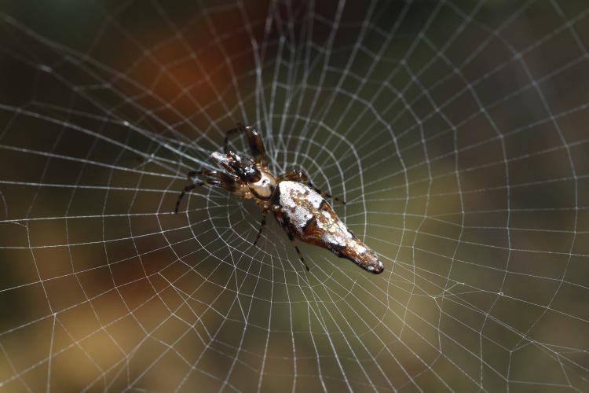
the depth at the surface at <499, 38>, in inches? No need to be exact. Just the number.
2

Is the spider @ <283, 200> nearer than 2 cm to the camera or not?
No

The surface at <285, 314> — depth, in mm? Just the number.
41

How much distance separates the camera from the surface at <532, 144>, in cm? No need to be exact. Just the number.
5

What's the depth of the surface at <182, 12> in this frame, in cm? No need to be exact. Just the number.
4

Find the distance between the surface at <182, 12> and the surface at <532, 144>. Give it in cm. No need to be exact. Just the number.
3

